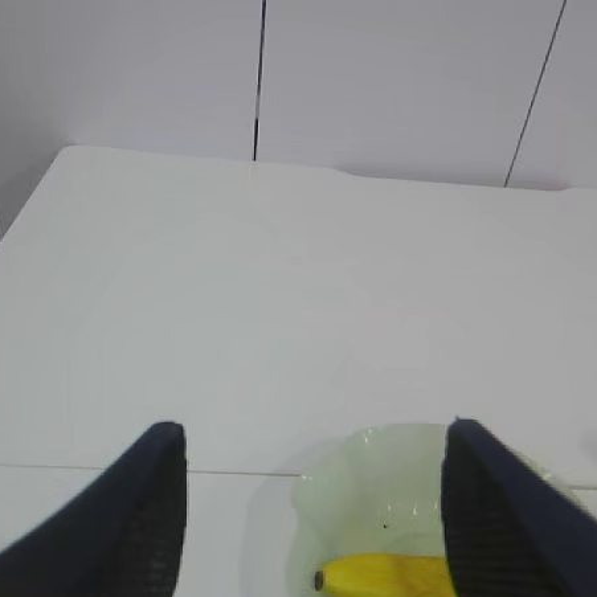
alignment move for the banana located at x=395, y=589? Answer: 0.053m right, then 0.242m down
How far is the pale green plate located at x=375, y=478 displaced sideways from the gripper fingers? Answer: 0.049m right
how far ahead of the gripper tips is the banana located at x=395, y=589 along its axis Answer: approx. 0.212m
How far must you still advance to be level with the pale green plate located at x=375, y=478? Answer: approx. 0.301m
